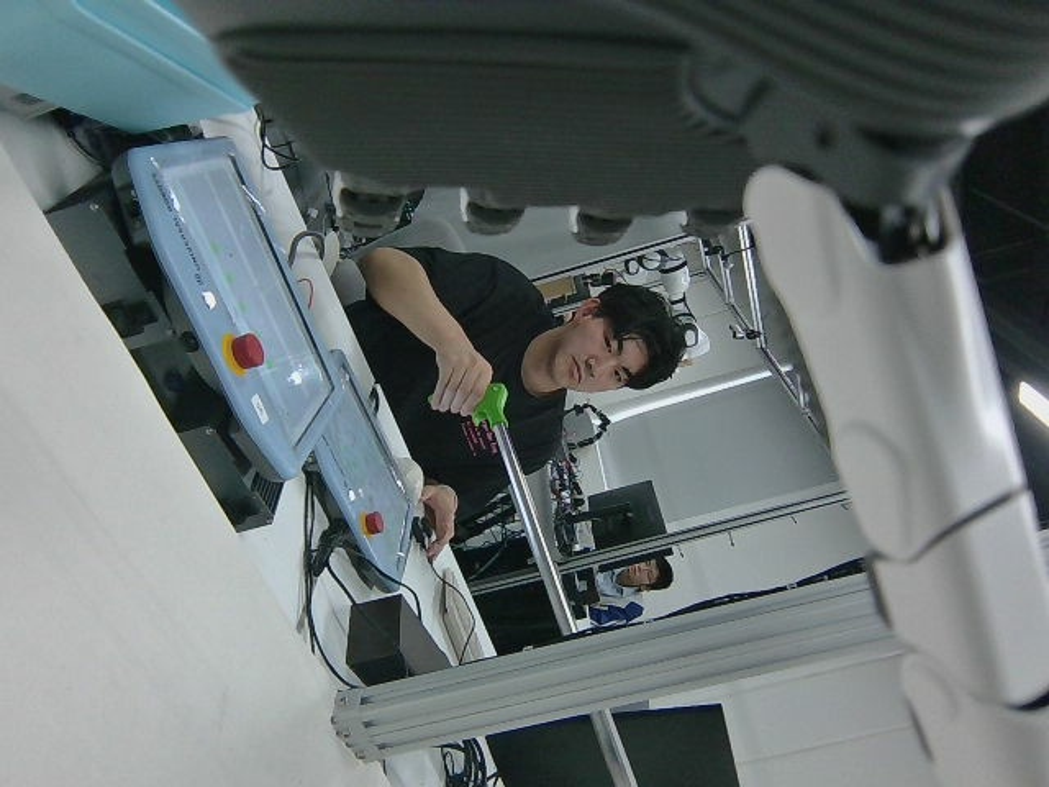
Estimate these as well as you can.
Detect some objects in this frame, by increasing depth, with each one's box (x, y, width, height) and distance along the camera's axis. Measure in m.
- light blue plastic bin: [0, 0, 256, 131], 0.485 m
- aluminum extrusion post: [333, 575, 567, 186], 0.606 m
- black box: [346, 595, 105, 90], 0.865 m

